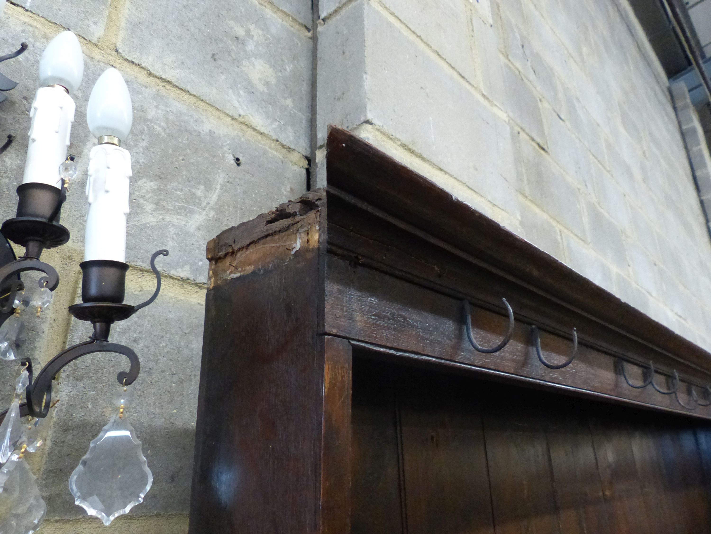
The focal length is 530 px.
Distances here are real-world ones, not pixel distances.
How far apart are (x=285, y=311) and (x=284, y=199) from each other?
0.32 m

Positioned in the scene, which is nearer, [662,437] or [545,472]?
[545,472]

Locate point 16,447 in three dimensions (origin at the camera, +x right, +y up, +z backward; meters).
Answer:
(-0.24, -0.13, -0.37)

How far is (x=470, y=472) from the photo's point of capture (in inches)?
29.7

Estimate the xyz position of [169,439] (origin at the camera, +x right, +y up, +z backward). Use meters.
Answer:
(-0.19, -0.18, -0.55)

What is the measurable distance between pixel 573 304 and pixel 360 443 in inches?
15.7

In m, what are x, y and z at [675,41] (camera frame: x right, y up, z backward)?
(1.97, 1.39, -3.26)

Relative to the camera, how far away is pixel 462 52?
3.41 ft

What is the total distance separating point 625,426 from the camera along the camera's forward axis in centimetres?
127

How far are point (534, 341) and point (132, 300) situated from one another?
0.51 metres

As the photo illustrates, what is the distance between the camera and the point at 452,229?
56cm

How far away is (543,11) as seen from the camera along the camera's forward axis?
172 cm

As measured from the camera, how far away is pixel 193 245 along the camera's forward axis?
2.05 feet

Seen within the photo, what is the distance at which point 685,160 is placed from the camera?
10.9 feet

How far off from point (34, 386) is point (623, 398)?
3.00 feet

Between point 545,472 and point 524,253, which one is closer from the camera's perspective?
point 524,253

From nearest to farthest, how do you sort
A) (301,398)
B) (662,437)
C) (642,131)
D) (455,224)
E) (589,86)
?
(301,398) < (455,224) < (662,437) < (589,86) < (642,131)

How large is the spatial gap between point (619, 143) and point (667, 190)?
73cm

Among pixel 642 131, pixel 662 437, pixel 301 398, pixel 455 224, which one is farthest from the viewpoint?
pixel 642 131

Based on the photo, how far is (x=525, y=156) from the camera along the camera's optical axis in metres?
1.29

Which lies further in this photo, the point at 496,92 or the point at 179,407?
the point at 496,92

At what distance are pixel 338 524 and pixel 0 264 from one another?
34 centimetres

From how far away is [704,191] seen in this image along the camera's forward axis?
10.7 ft
